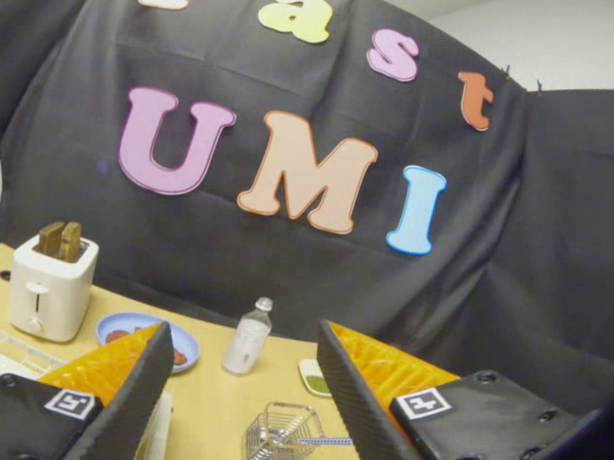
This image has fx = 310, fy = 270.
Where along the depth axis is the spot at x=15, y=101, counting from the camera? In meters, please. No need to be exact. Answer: 0.52 meters
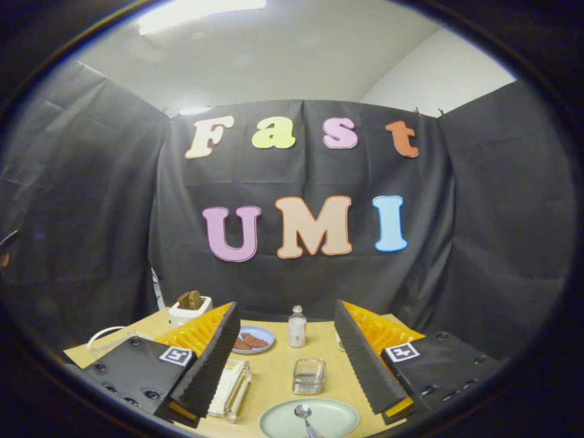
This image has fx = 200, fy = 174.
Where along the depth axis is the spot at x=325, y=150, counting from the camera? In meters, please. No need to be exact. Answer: 0.96 meters
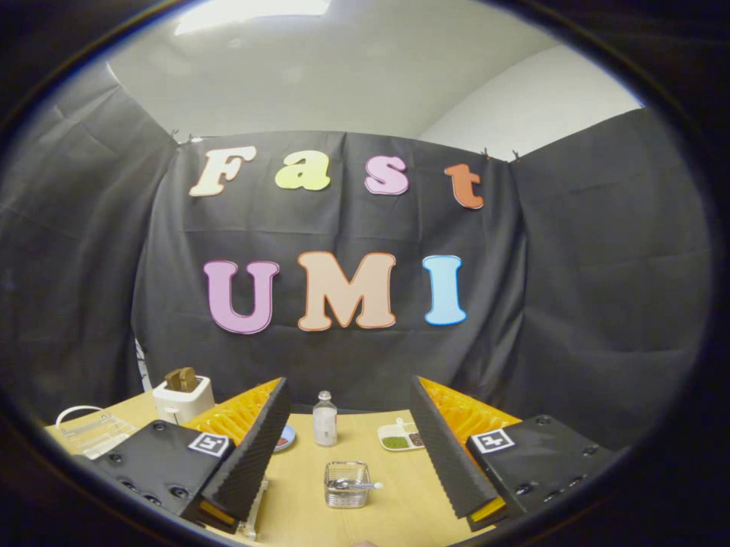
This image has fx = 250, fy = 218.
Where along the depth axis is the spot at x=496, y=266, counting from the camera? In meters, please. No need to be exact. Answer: 0.97 meters
